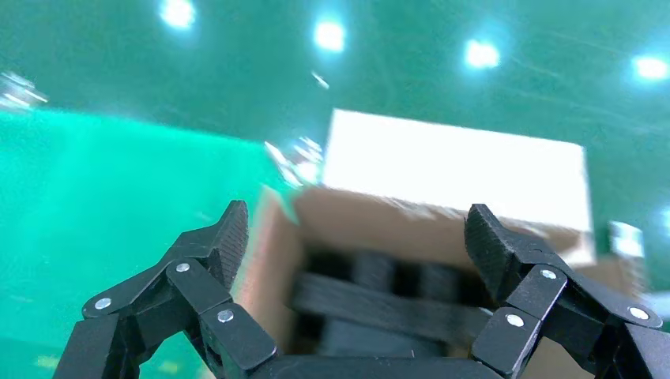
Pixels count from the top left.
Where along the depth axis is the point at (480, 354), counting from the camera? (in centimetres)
The depth is 7.4 centimetres.
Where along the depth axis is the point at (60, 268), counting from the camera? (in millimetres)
Its depth is about 450 millimetres.
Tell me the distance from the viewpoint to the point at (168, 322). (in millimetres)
Roughly 98 millimetres.
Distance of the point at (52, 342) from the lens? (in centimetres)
Estimated at 42.2 centimetres.
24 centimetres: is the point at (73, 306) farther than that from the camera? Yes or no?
yes
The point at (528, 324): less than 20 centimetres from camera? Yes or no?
yes
